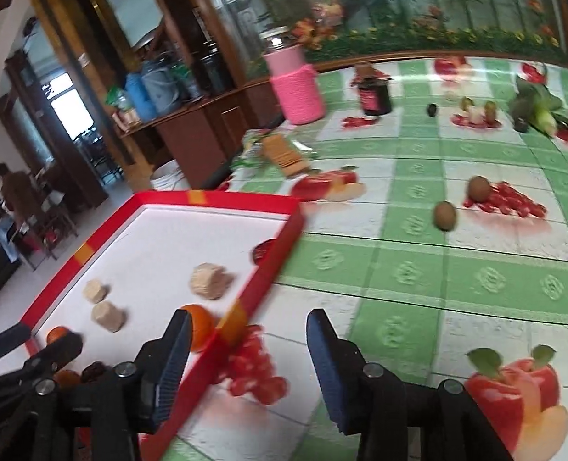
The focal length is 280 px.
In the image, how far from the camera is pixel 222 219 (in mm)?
308

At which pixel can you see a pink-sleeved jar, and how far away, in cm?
[297,86], 44.7 cm

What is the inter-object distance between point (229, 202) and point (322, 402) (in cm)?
22.3

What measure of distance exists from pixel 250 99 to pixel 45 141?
296.8 cm

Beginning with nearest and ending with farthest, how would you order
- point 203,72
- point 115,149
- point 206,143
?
point 203,72 < point 206,143 < point 115,149

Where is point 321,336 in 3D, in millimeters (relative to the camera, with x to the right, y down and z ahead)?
(15, 39, 99)

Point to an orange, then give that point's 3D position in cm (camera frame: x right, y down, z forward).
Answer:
(201, 324), at (-5.4, 6.2, 17.4)

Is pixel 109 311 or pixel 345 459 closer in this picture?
pixel 345 459

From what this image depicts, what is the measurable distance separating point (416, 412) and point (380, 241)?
17.2cm

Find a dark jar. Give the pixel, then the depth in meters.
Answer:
(375,97), 0.417 meters

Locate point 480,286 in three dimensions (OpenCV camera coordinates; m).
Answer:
(0.141, 0.036, 0.162)

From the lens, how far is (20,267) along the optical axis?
8.699ft

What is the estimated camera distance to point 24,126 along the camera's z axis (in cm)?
267.4

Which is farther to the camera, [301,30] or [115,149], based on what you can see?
[115,149]

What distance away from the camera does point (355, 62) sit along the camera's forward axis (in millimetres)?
1073

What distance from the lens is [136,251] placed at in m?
0.30

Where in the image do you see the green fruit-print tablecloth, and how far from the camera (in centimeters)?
(412, 274), 19.1 centimeters

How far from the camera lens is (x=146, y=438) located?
0.12 metres

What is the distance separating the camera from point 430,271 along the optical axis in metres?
0.19

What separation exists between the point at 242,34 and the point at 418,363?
1571 millimetres

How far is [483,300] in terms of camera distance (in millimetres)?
153
